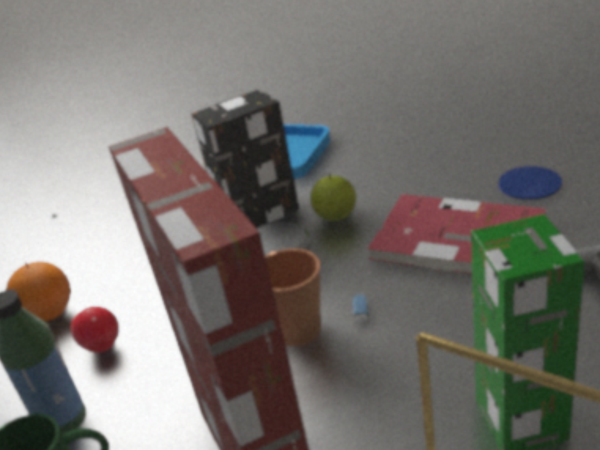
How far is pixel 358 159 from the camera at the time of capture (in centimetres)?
120.4

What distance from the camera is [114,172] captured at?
130.1 cm

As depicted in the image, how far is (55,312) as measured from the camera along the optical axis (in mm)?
950

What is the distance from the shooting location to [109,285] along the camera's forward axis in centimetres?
102.0

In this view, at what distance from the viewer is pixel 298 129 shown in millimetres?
1295

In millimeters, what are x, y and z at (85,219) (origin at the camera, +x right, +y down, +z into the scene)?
(-330, -8, 1180)

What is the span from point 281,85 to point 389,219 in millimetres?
577

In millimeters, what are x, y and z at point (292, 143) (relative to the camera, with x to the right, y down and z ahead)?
(-13, -135, 1279)

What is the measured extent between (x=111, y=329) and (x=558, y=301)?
516 millimetres

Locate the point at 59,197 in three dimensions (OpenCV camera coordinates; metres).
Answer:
(-0.393, -0.044, 1.255)

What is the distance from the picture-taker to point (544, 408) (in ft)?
2.15

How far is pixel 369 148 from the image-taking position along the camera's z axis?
1229 millimetres

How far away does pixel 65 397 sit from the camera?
78.1 centimetres

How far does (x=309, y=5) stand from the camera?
1.90 m
